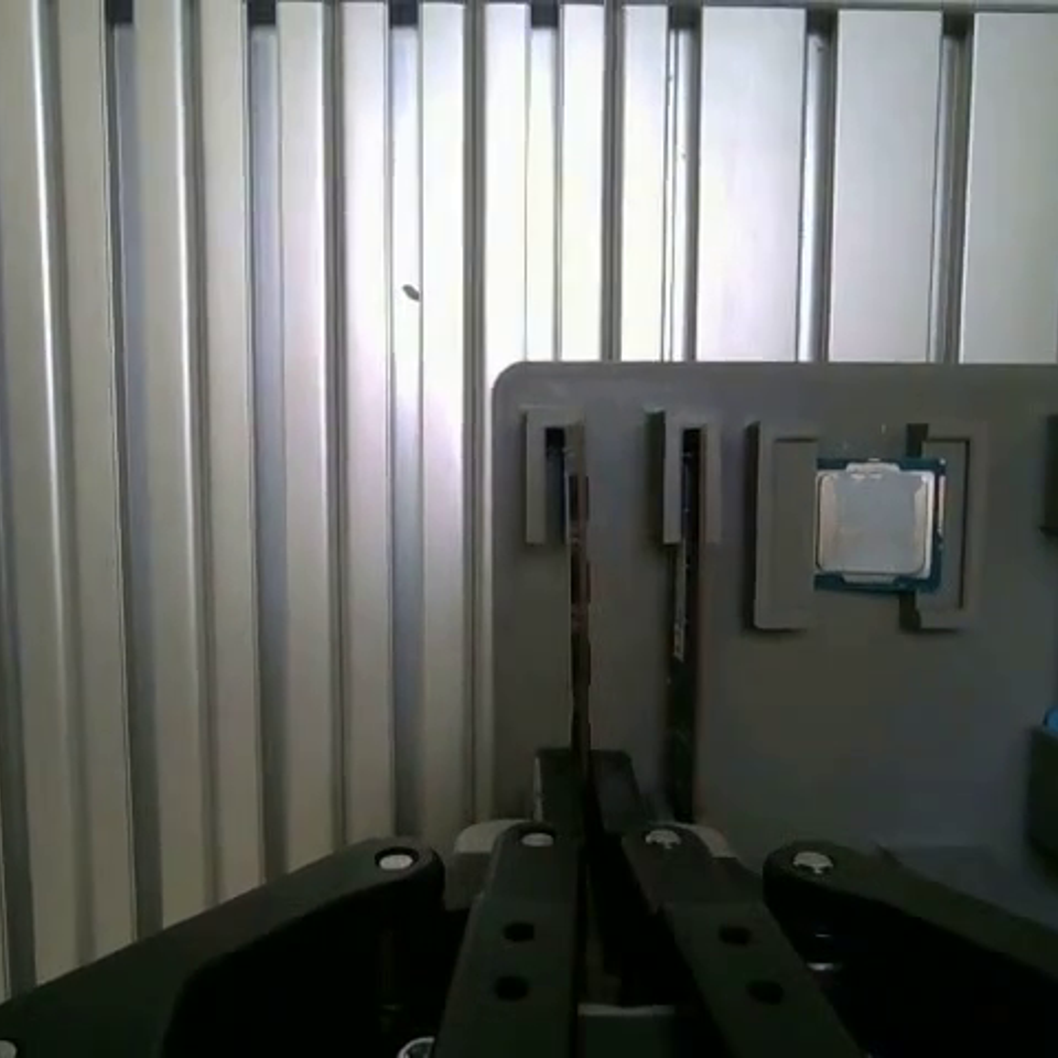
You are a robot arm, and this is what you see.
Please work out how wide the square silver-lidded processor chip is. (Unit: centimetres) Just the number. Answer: 3.3
